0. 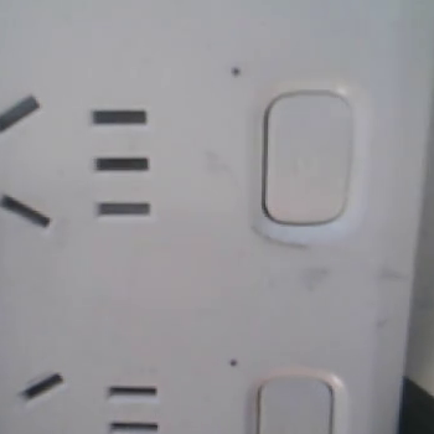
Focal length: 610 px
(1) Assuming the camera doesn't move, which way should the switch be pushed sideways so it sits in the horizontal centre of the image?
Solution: Left.
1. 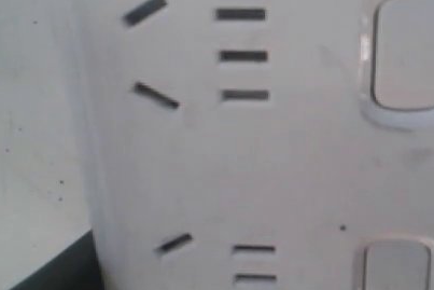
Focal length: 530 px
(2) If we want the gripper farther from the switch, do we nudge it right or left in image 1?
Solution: Left.
